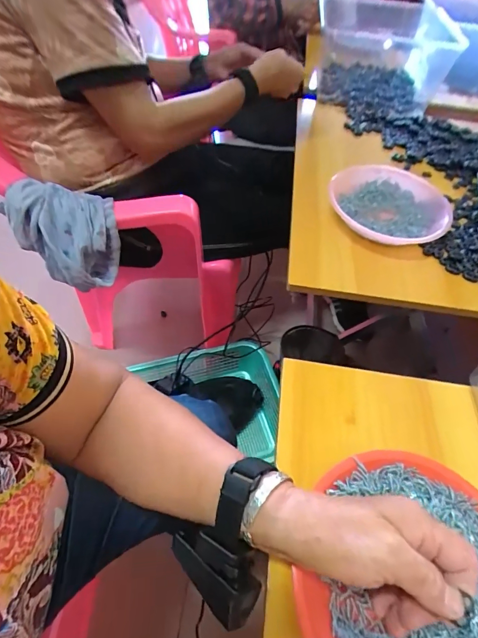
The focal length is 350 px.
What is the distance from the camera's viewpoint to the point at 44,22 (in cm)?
45.9

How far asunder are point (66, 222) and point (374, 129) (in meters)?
0.64

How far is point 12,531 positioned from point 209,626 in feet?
2.03

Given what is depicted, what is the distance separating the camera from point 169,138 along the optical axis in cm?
54.4

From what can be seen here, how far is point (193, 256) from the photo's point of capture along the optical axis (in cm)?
68.4

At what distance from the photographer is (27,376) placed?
0.23m

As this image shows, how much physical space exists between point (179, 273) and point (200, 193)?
17.5 centimetres

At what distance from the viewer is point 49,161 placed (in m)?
0.57

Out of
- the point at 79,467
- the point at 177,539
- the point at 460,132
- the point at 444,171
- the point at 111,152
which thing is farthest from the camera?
the point at 460,132

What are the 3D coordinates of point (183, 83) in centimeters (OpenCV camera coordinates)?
(-11.1, -47.6, 71.1)

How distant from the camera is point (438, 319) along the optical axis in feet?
3.42

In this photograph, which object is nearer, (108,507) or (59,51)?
(108,507)

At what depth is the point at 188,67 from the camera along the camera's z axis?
64.5 centimetres

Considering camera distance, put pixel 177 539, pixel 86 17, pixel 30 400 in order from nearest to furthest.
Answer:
pixel 30 400 < pixel 177 539 < pixel 86 17

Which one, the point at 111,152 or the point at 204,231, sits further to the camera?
the point at 204,231

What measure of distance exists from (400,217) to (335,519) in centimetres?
49.4

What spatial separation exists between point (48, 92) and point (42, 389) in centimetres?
48.9

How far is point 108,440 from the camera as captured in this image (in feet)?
0.99

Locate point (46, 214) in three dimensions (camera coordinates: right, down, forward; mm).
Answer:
(-291, -159, 534)

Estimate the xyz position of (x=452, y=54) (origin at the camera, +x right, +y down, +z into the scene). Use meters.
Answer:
(0.426, -0.527, 0.698)

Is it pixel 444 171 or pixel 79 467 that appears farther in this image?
pixel 444 171

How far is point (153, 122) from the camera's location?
1.781ft

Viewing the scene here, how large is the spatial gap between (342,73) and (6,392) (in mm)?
1007
